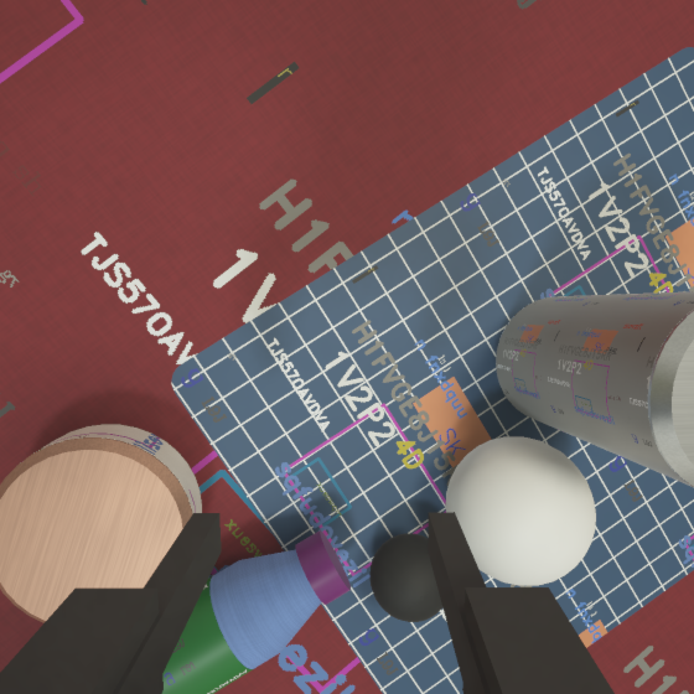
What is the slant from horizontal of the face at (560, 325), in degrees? about 90°
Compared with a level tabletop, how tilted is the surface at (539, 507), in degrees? about 23°
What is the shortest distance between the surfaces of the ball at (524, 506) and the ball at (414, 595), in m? about 0.009 metres
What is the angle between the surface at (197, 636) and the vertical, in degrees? about 59°
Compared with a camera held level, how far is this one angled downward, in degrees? about 81°
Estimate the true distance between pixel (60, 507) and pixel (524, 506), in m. about 0.192 metres
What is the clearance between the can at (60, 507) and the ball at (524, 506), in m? about 0.115 metres
